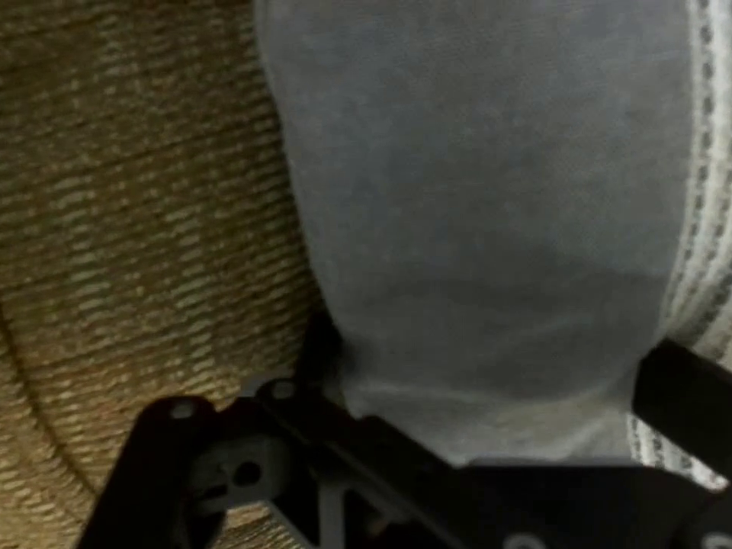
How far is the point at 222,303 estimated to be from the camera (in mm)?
145

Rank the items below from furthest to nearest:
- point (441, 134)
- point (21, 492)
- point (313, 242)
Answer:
point (21, 492) > point (313, 242) > point (441, 134)

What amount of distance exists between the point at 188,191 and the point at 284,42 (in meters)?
0.044

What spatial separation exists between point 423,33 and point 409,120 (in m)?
0.016

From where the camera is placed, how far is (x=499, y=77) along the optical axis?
105mm

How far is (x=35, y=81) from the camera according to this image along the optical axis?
12.6cm

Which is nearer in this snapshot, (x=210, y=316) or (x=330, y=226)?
(x=330, y=226)

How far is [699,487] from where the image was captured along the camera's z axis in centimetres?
7.7

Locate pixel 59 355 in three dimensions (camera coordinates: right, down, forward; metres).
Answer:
(-0.075, 0.020, 0.139)

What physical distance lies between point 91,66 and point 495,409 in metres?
0.122

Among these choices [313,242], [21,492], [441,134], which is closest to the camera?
[441,134]

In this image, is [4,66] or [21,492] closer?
[4,66]

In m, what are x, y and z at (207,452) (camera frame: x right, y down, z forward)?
(-0.029, 0.033, 0.104)

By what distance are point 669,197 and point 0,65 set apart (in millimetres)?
145

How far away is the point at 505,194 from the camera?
11.2 centimetres

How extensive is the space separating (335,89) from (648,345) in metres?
0.090

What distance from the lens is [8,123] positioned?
12.7 centimetres

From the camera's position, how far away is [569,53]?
10.3 centimetres

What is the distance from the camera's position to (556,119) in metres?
0.106

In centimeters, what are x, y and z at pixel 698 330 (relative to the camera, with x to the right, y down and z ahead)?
(7.7, 1.3, 12.8)

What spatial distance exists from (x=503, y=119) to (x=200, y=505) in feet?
0.311

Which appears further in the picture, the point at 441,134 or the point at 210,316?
the point at 210,316

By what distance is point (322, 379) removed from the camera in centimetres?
12.8
